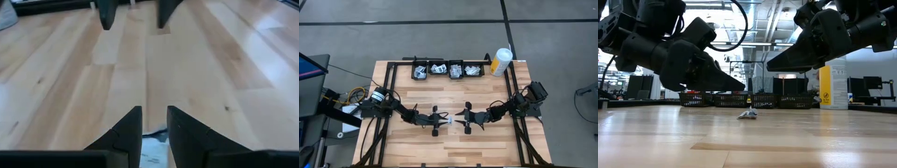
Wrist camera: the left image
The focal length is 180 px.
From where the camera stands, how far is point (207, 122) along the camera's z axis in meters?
0.168

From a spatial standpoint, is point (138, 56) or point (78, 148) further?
point (138, 56)

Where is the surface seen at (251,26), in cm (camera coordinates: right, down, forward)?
(17.0, -9.7, 31.2)

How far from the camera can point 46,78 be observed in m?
0.245

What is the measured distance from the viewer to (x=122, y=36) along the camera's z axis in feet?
1.078

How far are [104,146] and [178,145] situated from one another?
4.0 cm

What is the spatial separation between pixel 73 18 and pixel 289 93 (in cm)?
44.0

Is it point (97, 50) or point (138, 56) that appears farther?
point (97, 50)

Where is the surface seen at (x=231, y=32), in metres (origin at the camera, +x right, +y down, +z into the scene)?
(0.132, -0.082, 0.299)

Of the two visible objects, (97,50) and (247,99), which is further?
(97,50)

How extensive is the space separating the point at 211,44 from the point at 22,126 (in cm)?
26.4

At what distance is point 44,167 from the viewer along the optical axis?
0.112 ft

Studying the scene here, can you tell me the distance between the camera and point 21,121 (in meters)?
0.187

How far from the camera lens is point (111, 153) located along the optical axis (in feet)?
0.115

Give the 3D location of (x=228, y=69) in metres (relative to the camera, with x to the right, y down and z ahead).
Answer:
(0.095, -0.018, 0.226)

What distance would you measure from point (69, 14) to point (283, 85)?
1.566 feet

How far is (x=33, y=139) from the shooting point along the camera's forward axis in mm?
167

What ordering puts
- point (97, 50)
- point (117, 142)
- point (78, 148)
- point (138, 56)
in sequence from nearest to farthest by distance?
point (117, 142) → point (78, 148) → point (138, 56) → point (97, 50)

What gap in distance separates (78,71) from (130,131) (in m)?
0.204

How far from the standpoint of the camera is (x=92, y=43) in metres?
0.315

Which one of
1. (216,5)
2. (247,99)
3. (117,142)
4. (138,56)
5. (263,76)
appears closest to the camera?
(117,142)

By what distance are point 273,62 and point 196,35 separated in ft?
0.391

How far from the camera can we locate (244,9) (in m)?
0.373
